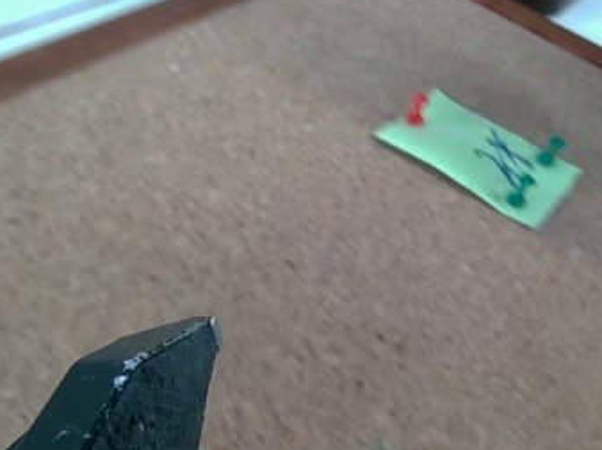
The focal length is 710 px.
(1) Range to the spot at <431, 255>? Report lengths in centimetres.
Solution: roughly 23.4 centimetres
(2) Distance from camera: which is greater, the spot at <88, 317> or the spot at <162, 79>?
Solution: the spot at <162, 79>
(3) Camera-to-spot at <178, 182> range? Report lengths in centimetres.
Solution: roughly 23.9 centimetres
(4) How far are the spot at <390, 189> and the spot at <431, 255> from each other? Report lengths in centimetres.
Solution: roughly 3.3 centimetres
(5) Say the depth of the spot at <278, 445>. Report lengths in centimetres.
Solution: roughly 17.7 centimetres
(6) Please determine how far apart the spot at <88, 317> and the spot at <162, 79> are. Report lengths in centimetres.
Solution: roughly 11.4 centimetres
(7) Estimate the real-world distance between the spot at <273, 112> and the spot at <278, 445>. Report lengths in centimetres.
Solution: roughly 13.8 centimetres
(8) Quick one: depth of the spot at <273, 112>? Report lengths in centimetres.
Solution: roughly 27.5 centimetres
